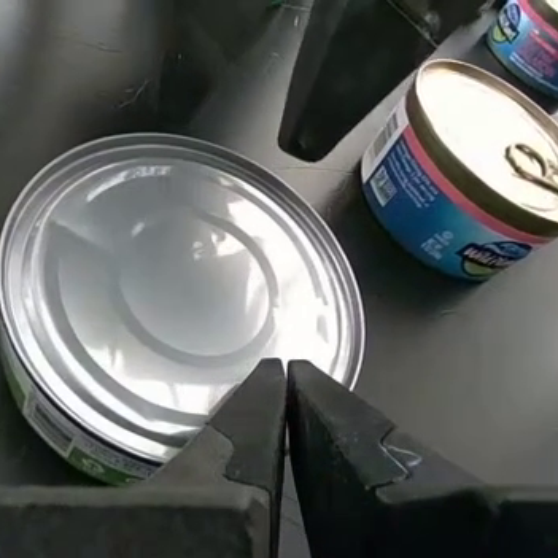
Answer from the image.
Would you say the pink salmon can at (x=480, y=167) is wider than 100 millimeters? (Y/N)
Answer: N
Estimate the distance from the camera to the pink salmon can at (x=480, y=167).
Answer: 179 millimeters
